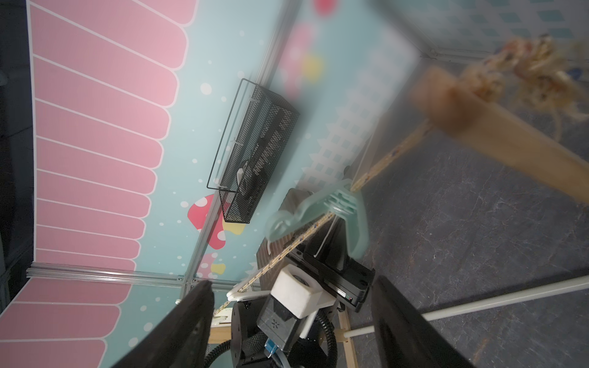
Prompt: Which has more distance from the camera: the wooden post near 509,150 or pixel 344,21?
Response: Pixel 344,21

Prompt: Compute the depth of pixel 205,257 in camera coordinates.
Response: Approx. 93.7 centimeters

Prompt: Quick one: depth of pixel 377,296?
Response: Approx. 9.1 centimeters

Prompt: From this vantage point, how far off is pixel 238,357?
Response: Approx. 22.9 centimeters

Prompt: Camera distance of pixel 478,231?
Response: Approx. 40.8 centimeters

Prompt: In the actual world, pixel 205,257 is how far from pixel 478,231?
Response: Approx. 95.5 centimeters

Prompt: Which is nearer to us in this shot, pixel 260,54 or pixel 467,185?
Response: Pixel 467,185

